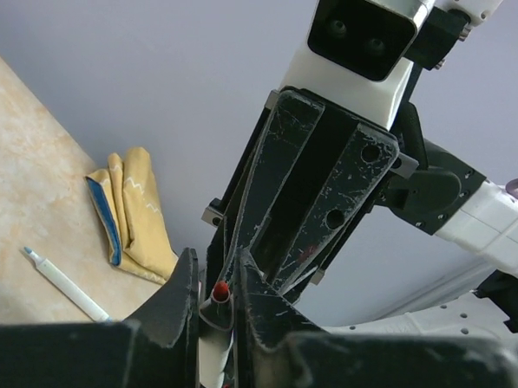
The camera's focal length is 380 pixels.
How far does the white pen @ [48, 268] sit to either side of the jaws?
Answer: left: 16.3 cm
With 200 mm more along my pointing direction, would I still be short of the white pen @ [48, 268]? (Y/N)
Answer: N
